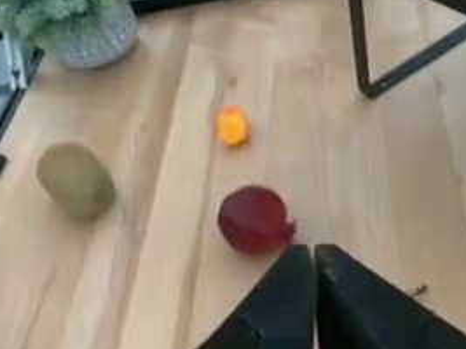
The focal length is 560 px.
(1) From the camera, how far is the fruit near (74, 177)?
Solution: 44.0 centimetres
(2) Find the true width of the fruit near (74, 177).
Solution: 4.5 centimetres
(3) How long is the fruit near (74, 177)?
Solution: 6.8 centimetres
